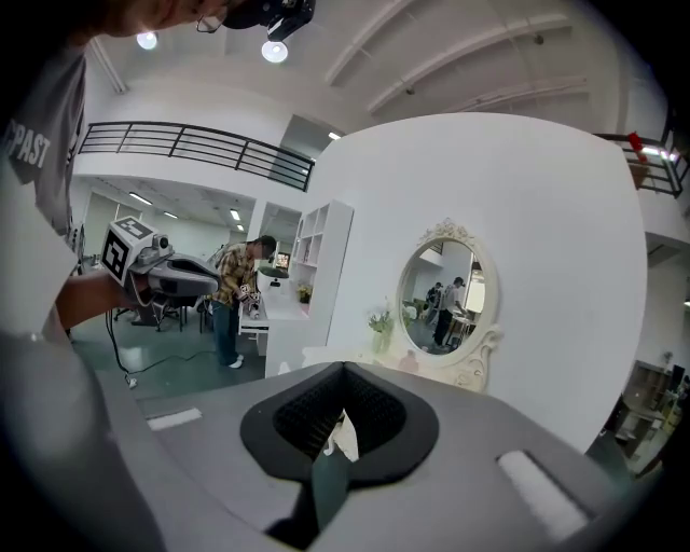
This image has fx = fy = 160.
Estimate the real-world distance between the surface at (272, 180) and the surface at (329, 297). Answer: 10.2 feet
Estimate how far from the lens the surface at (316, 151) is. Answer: 12.7 feet
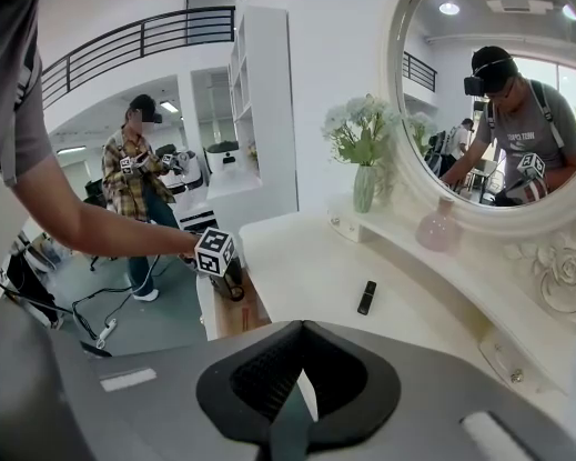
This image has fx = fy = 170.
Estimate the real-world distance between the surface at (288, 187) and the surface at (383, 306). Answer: 3.4 feet
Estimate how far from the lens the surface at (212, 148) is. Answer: 7.1 feet
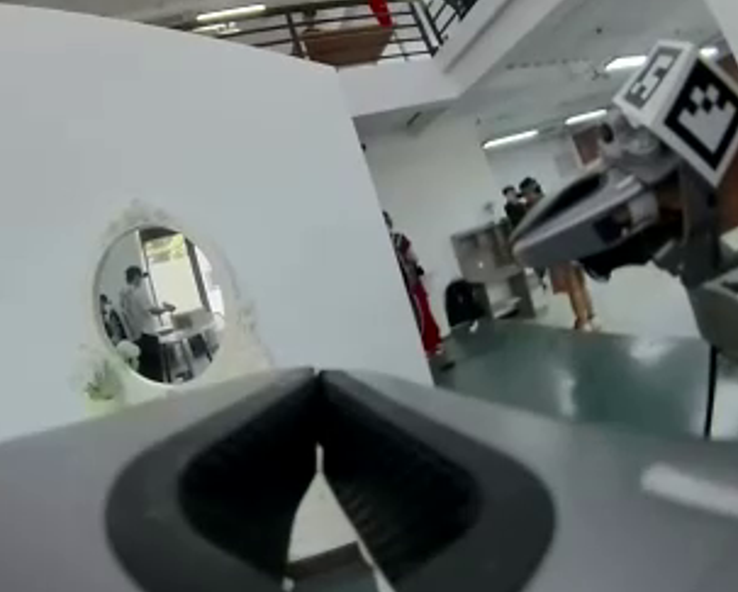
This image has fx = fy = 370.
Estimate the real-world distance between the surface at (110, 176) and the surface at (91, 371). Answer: 2.3 feet
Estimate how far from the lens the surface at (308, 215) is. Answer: 4.5 feet
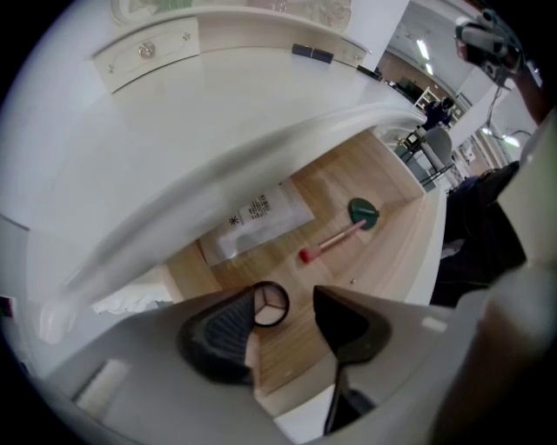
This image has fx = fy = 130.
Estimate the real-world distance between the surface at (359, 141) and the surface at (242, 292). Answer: 0.9 feet
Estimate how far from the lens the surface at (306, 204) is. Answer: 0.6 feet
